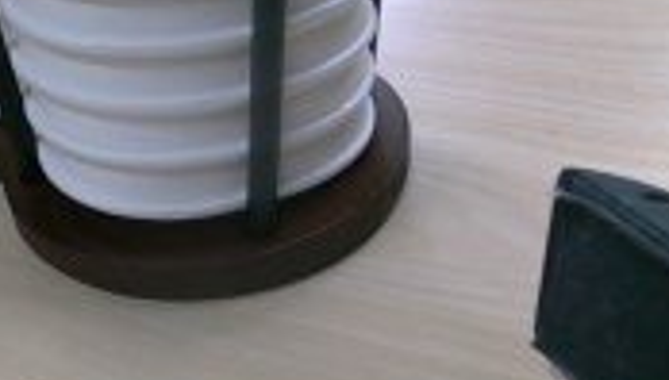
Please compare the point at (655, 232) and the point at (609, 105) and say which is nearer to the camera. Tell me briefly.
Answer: I'd say the point at (655, 232).
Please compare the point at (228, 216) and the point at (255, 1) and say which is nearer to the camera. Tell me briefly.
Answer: I'd say the point at (255, 1).
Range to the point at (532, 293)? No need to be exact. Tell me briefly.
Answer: The depth is 0.19 m.
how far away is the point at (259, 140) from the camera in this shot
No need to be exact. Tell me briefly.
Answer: It's 0.17 m away.
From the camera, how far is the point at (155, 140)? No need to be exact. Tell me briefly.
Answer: Maybe 0.17 m.
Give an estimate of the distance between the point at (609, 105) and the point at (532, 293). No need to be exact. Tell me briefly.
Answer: Roughly 0.08 m in a straight line.
